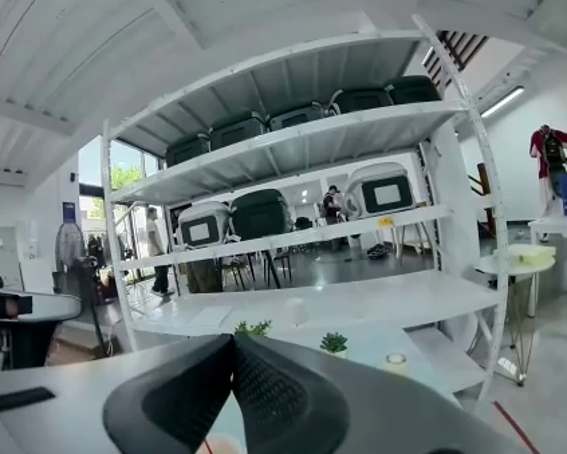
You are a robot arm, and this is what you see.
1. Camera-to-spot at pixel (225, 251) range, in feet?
2.8 feet
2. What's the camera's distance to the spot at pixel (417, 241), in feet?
10.3 feet
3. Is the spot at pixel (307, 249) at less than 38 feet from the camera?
yep
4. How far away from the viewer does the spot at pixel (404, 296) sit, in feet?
3.2 feet
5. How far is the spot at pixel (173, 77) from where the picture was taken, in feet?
5.1 feet
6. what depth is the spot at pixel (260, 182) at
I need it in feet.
4.8 feet
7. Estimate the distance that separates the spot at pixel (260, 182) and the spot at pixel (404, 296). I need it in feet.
3.8 feet
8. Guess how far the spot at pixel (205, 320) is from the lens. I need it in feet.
3.0 feet
